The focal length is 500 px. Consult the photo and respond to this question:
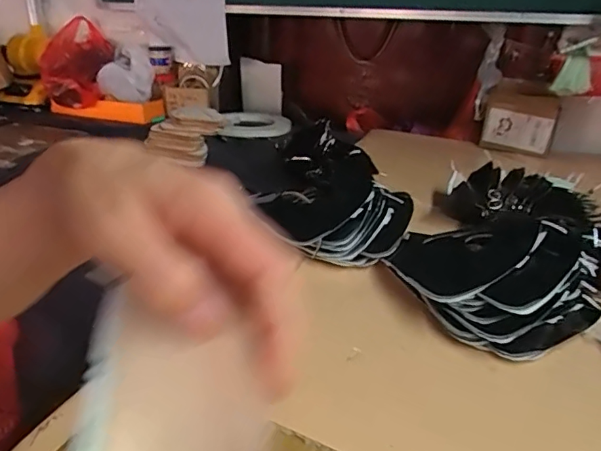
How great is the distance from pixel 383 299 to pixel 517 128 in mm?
748

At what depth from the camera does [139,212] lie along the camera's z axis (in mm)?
188

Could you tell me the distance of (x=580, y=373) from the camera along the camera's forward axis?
513 mm

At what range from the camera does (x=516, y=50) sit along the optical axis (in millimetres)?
1158

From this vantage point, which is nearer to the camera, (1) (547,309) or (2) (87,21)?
(1) (547,309)

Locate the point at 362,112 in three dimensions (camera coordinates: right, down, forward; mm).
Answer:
(178, -326, 1461)

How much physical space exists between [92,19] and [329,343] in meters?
1.387

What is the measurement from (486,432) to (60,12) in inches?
64.59

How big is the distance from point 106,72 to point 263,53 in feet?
1.519

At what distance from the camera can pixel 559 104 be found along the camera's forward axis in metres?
1.069

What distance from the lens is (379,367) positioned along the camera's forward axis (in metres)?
0.510

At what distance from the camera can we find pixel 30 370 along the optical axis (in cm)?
116.1

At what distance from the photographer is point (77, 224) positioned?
0.203m

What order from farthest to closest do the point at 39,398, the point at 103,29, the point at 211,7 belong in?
the point at 103,29 → the point at 211,7 → the point at 39,398

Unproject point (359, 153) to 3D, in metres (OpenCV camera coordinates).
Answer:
(0.100, -0.124, 0.870)

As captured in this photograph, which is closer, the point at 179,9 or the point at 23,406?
the point at 23,406

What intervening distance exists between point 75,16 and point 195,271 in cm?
161.4

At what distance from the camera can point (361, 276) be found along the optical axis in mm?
627

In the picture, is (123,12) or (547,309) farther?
(123,12)

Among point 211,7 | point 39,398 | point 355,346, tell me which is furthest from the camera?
point 211,7

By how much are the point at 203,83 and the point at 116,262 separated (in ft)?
4.261

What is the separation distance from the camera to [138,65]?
1.455 metres

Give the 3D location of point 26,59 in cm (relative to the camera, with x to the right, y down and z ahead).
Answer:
(-86.9, -52.6, 154.6)
